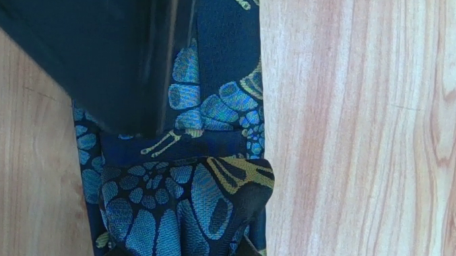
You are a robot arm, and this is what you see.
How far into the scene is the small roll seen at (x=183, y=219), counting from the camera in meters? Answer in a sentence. The small roll seen at (x=183, y=219) sits about 0.110 m away.
